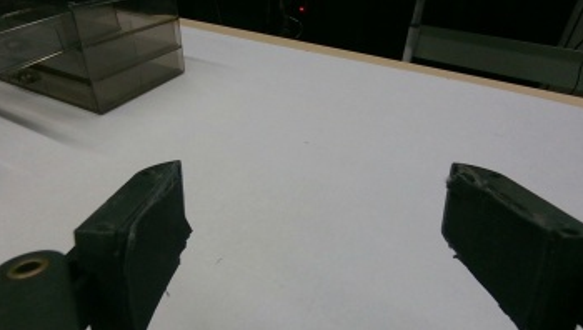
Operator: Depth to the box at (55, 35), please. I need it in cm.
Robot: about 30.8 cm
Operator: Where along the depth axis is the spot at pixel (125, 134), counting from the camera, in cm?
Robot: about 33.4 cm
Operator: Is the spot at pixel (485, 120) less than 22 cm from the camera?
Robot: nope
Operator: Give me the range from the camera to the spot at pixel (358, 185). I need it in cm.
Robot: about 28.5 cm
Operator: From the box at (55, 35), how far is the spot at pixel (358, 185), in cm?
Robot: about 29.0 cm
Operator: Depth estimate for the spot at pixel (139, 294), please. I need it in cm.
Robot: about 6.9 cm
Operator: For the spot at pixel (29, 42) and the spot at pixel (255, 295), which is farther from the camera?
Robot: the spot at pixel (29, 42)
